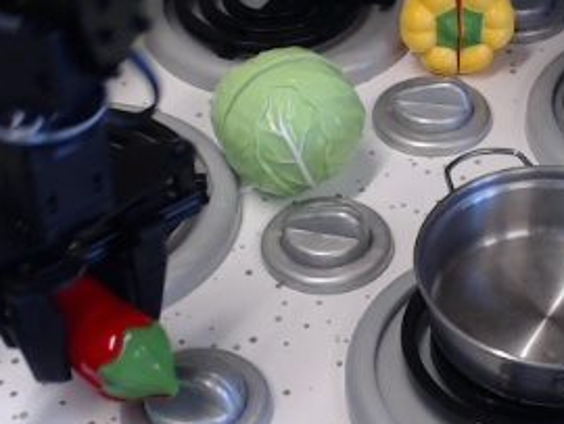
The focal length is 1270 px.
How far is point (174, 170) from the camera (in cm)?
43.8
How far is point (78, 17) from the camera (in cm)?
34.2
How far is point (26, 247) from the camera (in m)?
0.396
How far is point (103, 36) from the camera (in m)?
0.358
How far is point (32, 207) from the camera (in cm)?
39.0
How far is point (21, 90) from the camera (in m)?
0.363
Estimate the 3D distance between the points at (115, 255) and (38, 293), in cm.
4.6
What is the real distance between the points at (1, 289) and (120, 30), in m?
0.094
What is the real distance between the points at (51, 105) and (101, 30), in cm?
2.7
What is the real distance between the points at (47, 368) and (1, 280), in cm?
4.3
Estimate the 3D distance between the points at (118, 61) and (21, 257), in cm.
8.3
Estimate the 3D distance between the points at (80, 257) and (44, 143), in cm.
6.6
